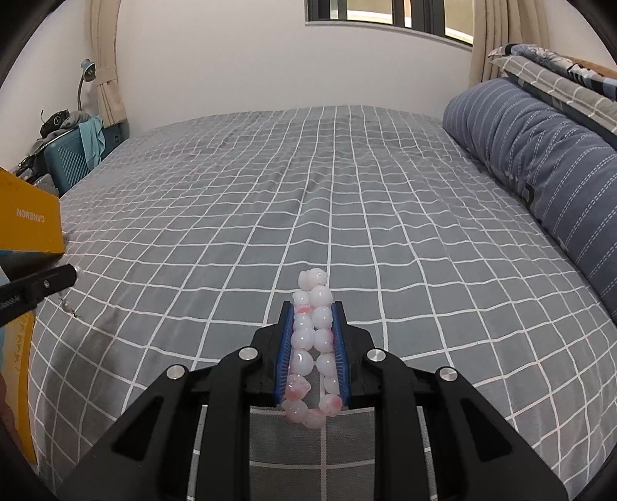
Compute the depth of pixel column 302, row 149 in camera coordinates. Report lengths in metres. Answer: 0.567 metres
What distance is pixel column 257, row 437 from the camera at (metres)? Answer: 0.110 metres
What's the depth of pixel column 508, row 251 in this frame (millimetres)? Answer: 250 millimetres
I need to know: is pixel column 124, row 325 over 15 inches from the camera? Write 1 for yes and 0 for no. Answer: 0
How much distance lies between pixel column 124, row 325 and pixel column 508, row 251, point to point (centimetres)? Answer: 46.9 centimetres
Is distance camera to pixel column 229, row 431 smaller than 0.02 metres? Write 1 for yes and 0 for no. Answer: 0
